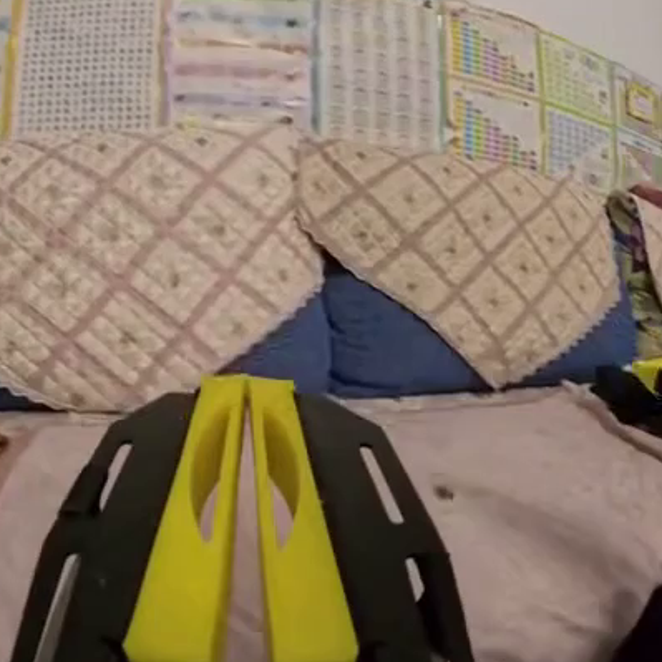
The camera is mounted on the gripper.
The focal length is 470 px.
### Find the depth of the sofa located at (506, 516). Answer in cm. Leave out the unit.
61.6

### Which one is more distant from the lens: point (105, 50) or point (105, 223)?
point (105, 50)

